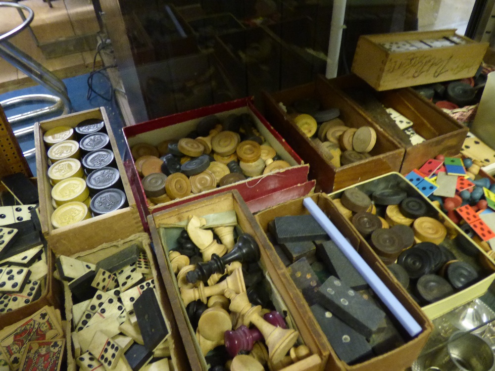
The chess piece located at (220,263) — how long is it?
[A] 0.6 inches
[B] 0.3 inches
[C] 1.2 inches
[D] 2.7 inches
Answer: D
